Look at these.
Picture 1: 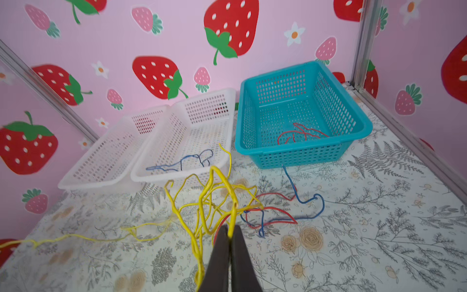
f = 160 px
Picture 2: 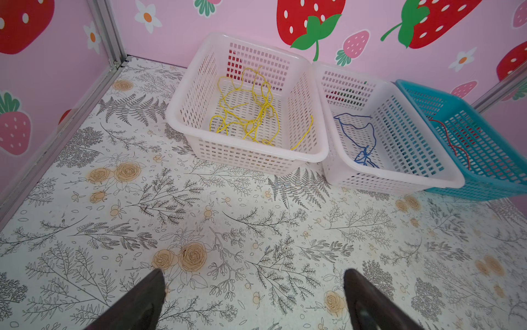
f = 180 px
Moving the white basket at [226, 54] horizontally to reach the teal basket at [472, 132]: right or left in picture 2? right
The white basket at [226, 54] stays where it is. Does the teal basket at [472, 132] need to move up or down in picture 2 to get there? up
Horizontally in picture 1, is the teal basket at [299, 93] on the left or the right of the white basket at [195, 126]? right
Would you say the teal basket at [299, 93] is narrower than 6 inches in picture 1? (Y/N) N
